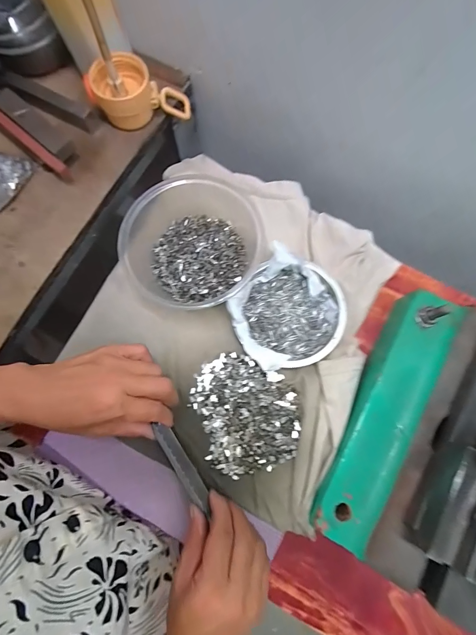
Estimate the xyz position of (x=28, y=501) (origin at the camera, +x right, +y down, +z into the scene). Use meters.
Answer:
(-0.148, 0.131, 0.224)

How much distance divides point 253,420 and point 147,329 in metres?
0.156

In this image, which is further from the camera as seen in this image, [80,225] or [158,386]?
[80,225]

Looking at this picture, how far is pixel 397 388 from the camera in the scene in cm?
30.4

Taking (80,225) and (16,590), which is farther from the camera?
(80,225)

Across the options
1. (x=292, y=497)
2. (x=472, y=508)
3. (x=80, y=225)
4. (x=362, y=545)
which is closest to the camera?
(x=472, y=508)

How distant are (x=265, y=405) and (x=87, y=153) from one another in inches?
14.41

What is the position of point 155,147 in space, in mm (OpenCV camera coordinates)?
(-111, -229, 425)

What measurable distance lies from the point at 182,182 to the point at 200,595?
36.4cm

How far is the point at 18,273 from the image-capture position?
35.3 centimetres

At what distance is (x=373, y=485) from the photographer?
0.284 m

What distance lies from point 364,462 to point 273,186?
32.4 cm

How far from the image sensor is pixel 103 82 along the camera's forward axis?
362mm

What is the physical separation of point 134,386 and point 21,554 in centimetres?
12.2

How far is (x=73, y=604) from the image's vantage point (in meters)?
0.205

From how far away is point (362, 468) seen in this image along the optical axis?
29.1 centimetres

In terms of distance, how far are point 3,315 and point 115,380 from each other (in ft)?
0.598

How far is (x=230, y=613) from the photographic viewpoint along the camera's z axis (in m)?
0.235

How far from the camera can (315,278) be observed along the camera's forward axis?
1.200ft

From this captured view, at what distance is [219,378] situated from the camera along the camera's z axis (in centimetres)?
34.9

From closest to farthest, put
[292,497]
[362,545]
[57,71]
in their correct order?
[362,545], [292,497], [57,71]

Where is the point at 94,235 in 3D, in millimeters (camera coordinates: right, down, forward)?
(-193, -110, 424)

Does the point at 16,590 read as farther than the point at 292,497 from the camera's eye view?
No
